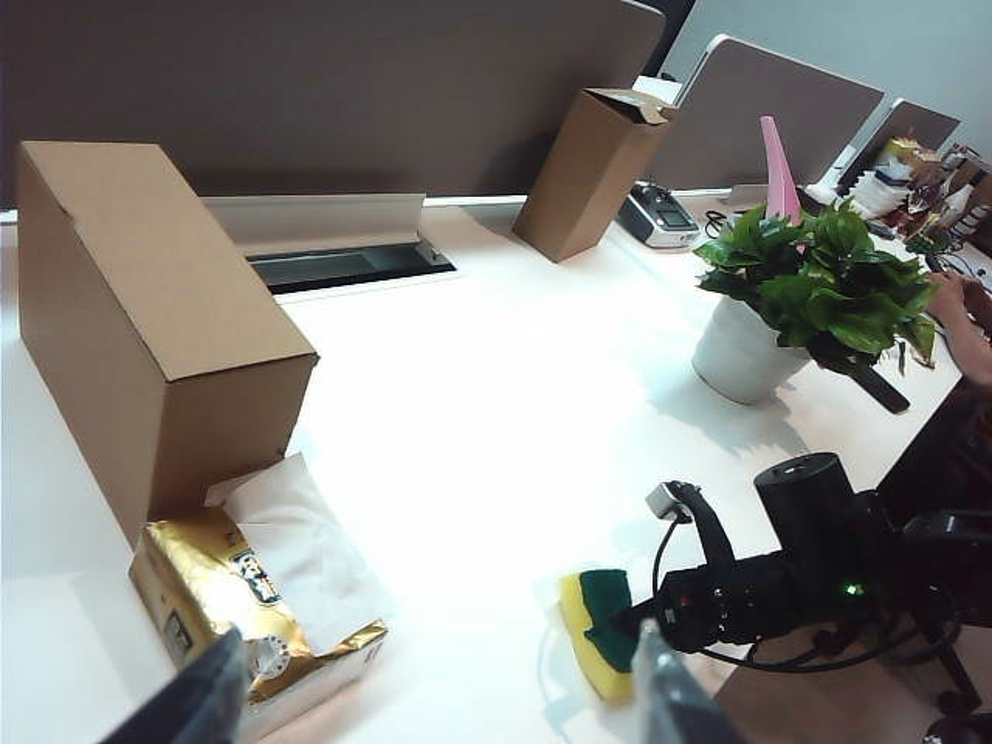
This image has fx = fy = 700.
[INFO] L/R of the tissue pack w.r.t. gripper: left
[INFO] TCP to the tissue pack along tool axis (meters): 0.226
